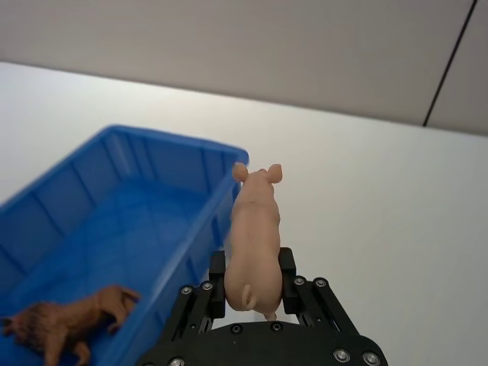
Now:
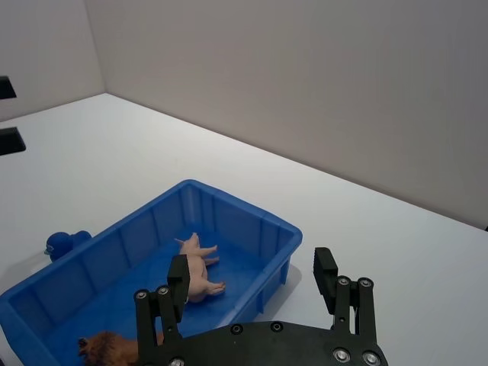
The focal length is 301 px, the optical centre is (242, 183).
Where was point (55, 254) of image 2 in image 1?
out of view
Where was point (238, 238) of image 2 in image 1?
[182, 178]
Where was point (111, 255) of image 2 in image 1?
[32, 224]
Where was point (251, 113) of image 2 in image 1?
[173, 52]
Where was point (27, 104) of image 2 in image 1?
out of view
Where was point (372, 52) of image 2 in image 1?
out of view
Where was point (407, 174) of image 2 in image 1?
[344, 84]
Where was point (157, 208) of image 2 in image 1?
[78, 162]
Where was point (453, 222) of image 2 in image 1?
[393, 123]
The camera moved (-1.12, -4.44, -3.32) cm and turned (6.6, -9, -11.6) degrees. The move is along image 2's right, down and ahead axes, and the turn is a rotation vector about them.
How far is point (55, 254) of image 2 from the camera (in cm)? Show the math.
Same point in image 1: out of view, so can't triangulate
Depth by eye ≈ 35.7 cm
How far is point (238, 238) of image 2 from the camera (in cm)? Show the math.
Same point in image 1: (182, 178)
Lens distortion: small
With the camera's turn undone = (182, 178) rotated by (-6.6, 9, 11.6) degrees = (228, 205)
Disparity in y = 205 - 238 = -33 px
Pixels from centre = 205 - 183 = 22 px
Depth = (focal length · move down - pixels from centre · move ahead) / disparity = (301 · (-4.44) - 22 · (-3.32)) / (-33) = (-1336.44 - (-73.04)) / (-33) = -1263.4 / (-33) = 38.3 cm
